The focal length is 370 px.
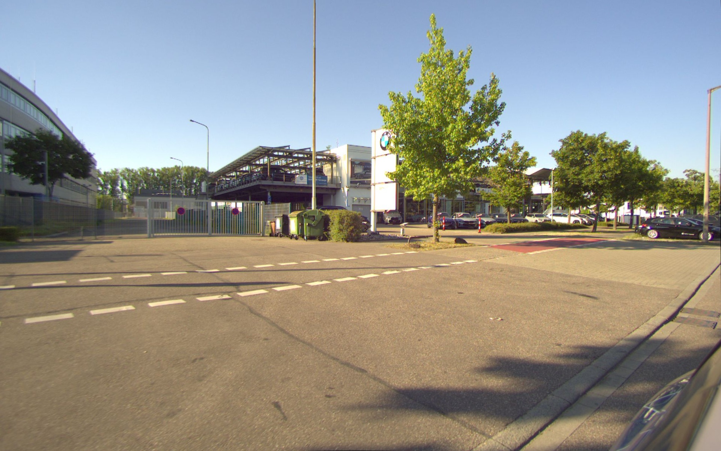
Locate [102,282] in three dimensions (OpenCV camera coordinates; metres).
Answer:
(-4.55, 1.06, 6.70)

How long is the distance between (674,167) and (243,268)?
1932 inches

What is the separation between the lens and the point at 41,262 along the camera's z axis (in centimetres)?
876

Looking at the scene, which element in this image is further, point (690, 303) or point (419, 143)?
point (419, 143)

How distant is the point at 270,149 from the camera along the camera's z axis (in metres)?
41.4

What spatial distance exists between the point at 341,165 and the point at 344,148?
206 cm

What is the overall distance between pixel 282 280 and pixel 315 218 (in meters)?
10.0

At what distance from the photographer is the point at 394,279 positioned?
789 cm

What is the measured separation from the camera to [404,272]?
868 cm

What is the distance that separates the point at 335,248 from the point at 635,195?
43.7 m

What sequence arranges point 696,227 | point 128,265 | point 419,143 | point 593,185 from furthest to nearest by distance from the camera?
point 593,185 → point 696,227 → point 419,143 → point 128,265

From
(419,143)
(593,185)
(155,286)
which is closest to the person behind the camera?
(155,286)

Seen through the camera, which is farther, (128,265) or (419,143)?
(419,143)

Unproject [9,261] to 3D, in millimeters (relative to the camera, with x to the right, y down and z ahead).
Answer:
(-8217, 928, 8839)

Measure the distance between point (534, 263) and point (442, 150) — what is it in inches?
246

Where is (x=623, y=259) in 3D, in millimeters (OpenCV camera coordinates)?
(8917, 1212, 12404)

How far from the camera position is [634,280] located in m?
8.43

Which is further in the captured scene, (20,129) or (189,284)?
(20,129)

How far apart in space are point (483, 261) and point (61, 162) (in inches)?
1780

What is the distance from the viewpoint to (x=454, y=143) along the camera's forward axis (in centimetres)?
1382

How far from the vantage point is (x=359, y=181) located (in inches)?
1750

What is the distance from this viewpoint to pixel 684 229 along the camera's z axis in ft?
79.3

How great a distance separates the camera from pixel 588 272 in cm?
954
